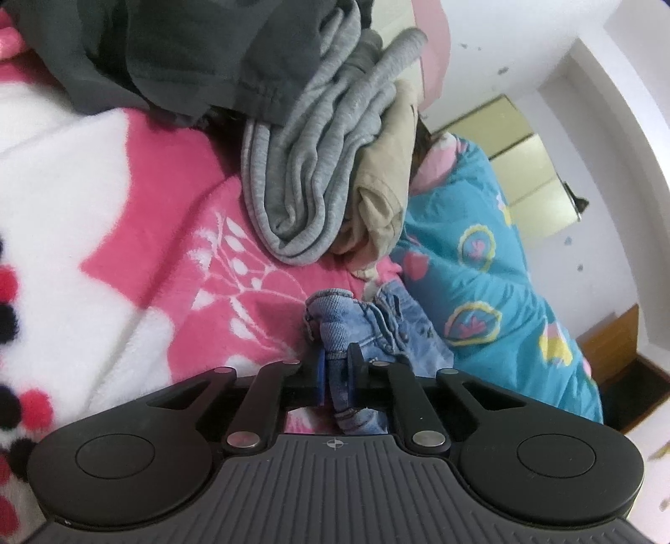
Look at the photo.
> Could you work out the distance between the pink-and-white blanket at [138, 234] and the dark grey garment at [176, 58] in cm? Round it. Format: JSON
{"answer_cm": 9}
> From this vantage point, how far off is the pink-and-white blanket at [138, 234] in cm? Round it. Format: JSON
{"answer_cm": 10}
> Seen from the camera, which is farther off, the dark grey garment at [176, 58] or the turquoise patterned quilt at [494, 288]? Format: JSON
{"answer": "turquoise patterned quilt"}
